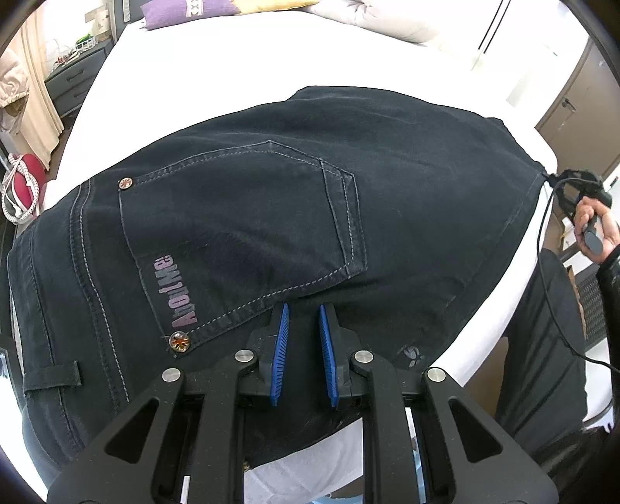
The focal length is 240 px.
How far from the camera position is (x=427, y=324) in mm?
124

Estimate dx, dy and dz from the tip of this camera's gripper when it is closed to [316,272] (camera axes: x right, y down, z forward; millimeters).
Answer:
(6, -24, -9)

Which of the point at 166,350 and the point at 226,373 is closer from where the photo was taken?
the point at 226,373

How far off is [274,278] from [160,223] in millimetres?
71

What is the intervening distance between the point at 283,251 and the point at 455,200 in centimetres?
13.6

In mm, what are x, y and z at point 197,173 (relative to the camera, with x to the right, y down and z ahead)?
(-64, -46, 127)

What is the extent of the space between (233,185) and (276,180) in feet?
0.083

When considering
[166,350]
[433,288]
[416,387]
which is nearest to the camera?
[416,387]

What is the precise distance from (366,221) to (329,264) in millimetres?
35

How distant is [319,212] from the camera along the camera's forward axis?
133 mm

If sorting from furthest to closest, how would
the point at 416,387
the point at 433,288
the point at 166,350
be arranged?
the point at 433,288
the point at 166,350
the point at 416,387

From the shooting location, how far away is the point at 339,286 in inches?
4.81

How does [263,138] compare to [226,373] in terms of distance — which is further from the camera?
[263,138]

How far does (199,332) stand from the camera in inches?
4.16

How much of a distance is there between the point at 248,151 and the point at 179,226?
0.200 feet

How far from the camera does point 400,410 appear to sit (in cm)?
4.9

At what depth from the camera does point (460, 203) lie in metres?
0.155

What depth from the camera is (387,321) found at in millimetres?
122

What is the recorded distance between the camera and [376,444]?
0.131 feet

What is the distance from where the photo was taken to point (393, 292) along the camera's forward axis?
0.127 m

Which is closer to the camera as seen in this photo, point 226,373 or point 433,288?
point 226,373

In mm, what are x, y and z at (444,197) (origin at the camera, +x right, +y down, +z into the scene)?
(102, -39, 153)

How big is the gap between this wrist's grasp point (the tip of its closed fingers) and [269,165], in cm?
8.8

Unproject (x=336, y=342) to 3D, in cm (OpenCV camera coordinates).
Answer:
(1.1, 3.4, 8.5)

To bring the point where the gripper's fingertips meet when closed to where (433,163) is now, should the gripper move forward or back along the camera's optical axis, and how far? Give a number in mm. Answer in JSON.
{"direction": "forward", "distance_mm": 35}

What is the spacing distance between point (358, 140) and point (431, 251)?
96 mm

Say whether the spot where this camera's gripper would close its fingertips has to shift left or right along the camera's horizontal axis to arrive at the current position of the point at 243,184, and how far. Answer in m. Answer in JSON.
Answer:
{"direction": "left", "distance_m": 0.036}
